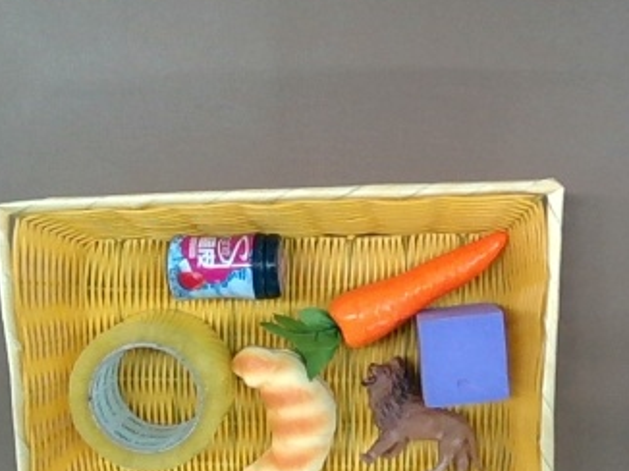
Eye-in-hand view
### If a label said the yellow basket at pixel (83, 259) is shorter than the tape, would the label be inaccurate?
yes

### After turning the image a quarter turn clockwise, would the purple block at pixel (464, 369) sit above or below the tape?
below

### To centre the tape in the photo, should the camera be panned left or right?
left

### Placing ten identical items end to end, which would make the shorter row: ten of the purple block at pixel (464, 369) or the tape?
the purple block

